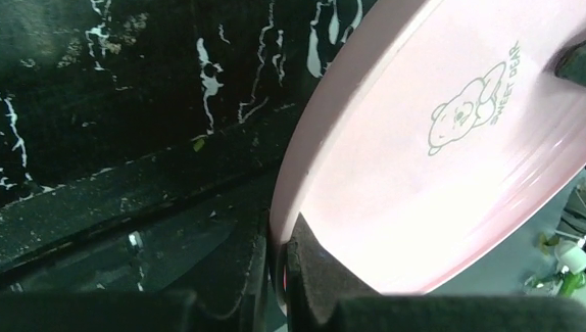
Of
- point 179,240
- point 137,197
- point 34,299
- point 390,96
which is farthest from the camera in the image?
point 179,240

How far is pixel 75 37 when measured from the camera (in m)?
0.156

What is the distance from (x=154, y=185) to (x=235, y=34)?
0.079 meters

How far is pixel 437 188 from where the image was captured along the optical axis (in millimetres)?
202

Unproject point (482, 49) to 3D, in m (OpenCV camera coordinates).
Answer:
(0.065, -0.040, 0.153)

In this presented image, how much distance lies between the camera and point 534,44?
170 mm

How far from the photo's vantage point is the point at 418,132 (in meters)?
0.162

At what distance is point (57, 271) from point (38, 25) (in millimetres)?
103

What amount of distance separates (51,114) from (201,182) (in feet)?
0.263

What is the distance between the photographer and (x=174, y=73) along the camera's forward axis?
0.610 feet

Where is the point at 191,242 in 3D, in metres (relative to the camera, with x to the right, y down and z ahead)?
(-0.053, 0.040, 0.229)

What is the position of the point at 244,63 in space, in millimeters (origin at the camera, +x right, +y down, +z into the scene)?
(-23, -48, 207)

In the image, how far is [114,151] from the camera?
181mm

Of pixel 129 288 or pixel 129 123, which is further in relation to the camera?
pixel 129 288

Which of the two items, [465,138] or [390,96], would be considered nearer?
[390,96]

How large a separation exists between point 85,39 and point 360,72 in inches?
4.52

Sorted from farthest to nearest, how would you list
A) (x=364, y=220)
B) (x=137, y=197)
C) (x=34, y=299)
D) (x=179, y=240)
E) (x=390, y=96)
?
(x=179, y=240) → (x=137, y=197) → (x=364, y=220) → (x=390, y=96) → (x=34, y=299)

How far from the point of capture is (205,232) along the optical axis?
0.766 ft

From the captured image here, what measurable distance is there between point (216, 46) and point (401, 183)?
0.099m

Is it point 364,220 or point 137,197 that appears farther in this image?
point 137,197

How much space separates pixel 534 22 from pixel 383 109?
71 mm

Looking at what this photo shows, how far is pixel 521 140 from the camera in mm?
211

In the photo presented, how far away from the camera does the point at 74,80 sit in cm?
16.1
